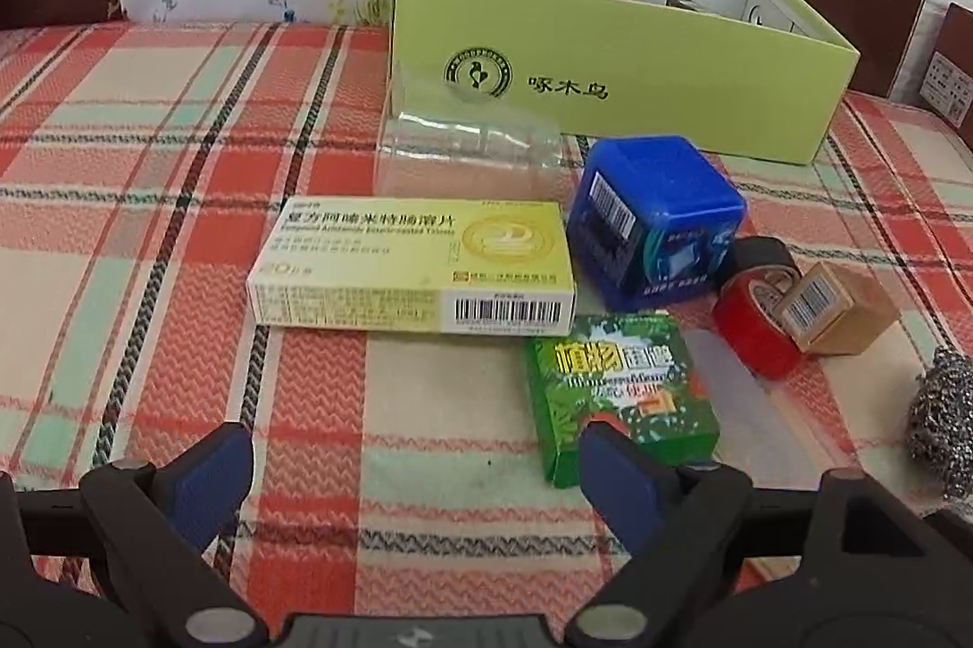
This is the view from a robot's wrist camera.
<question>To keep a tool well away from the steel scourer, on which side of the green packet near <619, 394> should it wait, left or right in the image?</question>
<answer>left</answer>
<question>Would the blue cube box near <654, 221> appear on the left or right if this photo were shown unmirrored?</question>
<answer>right</answer>
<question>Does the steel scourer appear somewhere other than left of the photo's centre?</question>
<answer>yes</answer>
